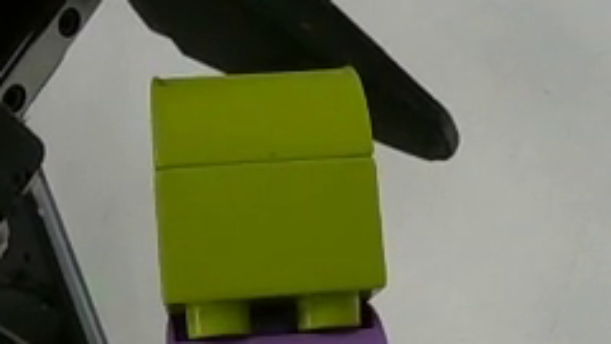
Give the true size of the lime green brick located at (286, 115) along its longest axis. around 3.0cm
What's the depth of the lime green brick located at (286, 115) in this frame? around 14.5cm
